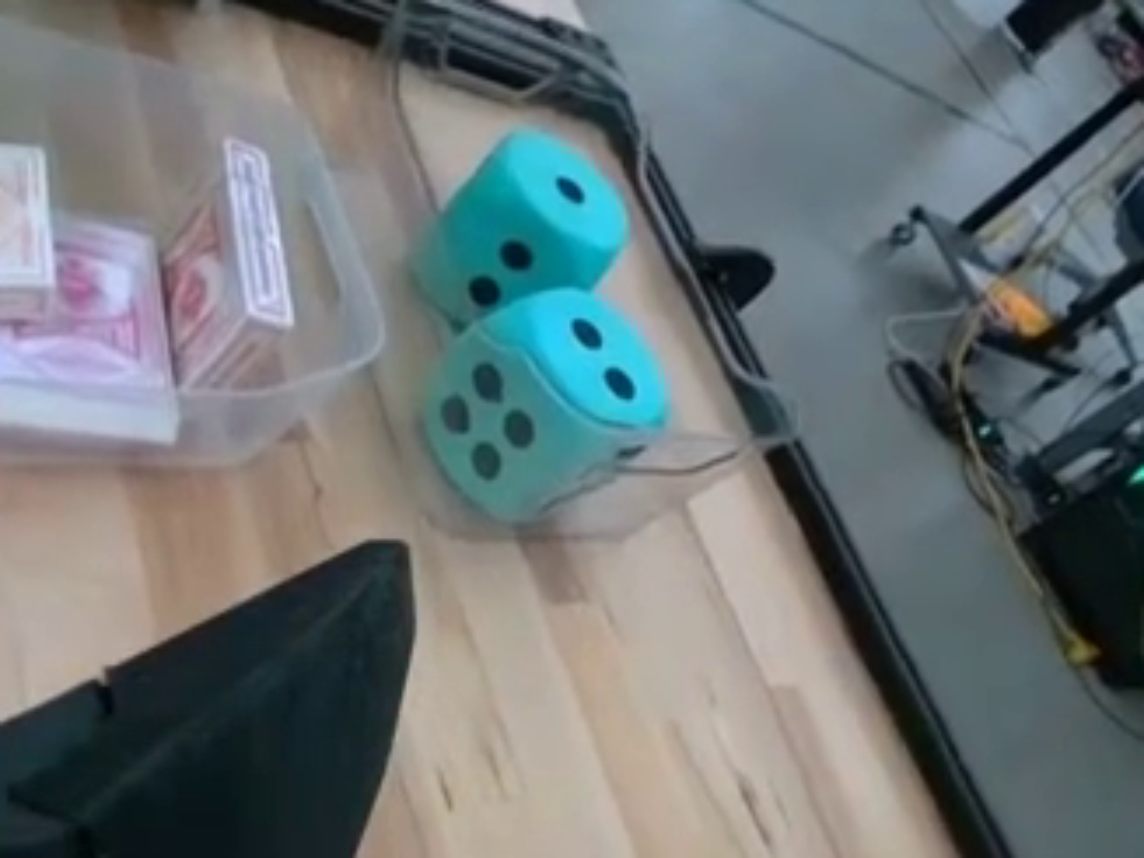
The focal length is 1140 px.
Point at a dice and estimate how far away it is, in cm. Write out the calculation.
Pixel: (526, 236)
Opposite edges: (445, 316), (593, 167)
Size in pixels = √((593 − 445)² + (316 − 167)²) = 210 px
Physical size ≈ 11.2 cm
Distance = focal length × physical size / size in pixels = 1140 × 11.2 / 210 = 60.8 cm
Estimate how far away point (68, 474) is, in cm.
40.2
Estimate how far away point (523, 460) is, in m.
0.499
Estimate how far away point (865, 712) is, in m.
0.647
